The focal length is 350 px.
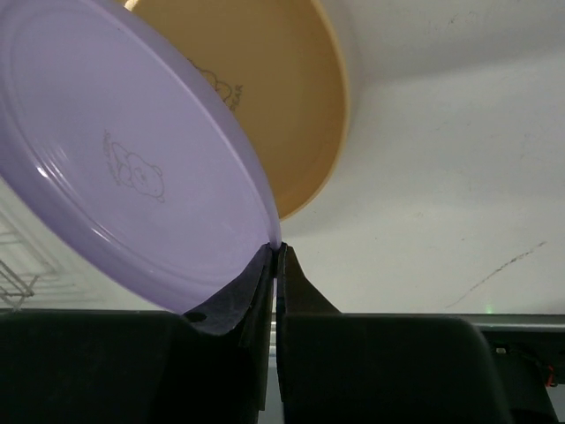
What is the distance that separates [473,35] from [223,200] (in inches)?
6.31

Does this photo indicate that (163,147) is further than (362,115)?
No

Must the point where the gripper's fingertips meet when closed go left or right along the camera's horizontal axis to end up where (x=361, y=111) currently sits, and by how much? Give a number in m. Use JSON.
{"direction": "right", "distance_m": 0.052}

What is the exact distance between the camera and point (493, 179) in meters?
0.23

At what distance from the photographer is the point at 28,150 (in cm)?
20.3

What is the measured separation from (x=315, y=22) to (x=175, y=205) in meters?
0.12

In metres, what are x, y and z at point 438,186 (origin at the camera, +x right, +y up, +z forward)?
(0.106, 0.017, 0.245)

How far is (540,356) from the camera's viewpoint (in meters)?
0.32

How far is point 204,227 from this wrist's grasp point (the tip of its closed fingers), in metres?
0.06

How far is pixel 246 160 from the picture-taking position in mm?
131

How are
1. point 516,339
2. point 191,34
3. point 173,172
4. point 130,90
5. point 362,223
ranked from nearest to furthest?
1. point 130,90
2. point 173,172
3. point 191,34
4. point 362,223
5. point 516,339

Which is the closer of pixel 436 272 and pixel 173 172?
pixel 173 172

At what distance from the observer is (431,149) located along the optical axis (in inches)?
9.01

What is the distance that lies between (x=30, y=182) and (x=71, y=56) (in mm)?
112

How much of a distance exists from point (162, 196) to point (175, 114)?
0.06 m

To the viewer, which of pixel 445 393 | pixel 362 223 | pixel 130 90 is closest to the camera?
pixel 445 393

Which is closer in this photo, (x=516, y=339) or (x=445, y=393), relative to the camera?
(x=445, y=393)

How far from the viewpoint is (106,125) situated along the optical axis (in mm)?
168

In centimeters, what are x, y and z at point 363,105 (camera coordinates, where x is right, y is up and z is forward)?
(4.7, 6.7, 22.0)

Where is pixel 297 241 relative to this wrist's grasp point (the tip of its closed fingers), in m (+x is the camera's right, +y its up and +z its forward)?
(0.013, -0.009, 0.152)

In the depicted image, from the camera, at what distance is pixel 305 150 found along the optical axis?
0.771ft

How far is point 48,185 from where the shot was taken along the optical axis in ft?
0.72

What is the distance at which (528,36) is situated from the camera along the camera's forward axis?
0.595ft

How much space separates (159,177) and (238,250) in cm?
5.6

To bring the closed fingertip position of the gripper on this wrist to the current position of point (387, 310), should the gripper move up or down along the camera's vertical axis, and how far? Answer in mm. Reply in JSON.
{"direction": "down", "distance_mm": 79}

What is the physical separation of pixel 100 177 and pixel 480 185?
0.25 metres

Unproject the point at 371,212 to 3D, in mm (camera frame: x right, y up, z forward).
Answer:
(63, -2, 268)
